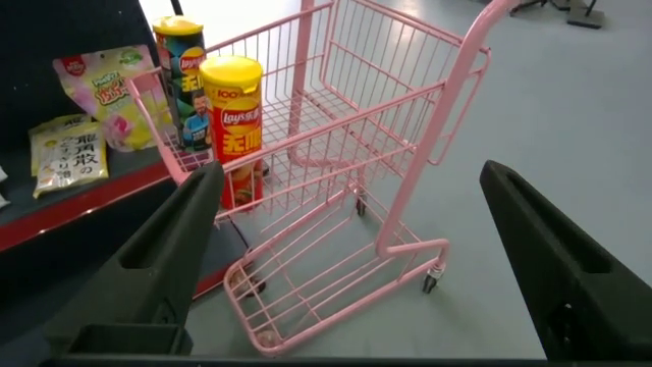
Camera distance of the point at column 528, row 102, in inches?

68.7 inches

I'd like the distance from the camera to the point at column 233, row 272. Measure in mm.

966 millimetres

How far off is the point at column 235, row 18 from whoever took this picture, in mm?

2531 millimetres

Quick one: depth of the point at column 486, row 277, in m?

1.079 metres

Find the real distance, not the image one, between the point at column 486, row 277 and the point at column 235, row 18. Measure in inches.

96.5 inches

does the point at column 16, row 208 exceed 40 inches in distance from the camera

no

